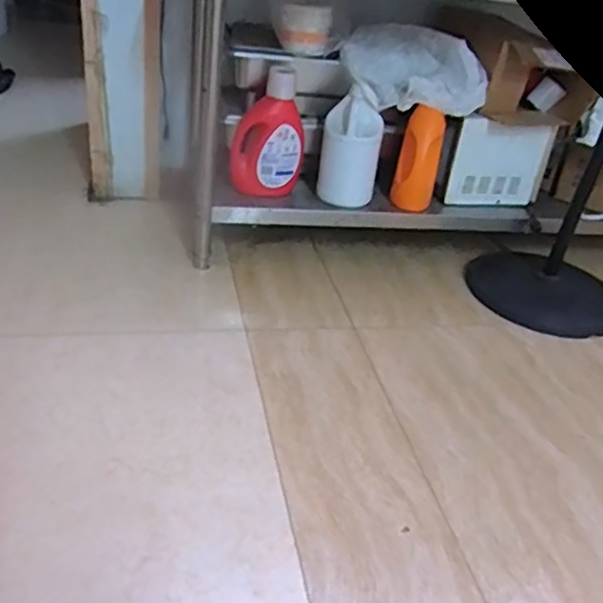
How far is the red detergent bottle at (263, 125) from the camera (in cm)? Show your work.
Opposite edges: (274, 65), (264, 197)
Real size ≈ 34.5 cm
Apparent size = √((274 − 264)² + (197 − 65)²) = 132 px
Focal length ≈ 630 px
Depth = focal length × real size / apparent size = 630 × 34.5 / 132 = 164.7 cm
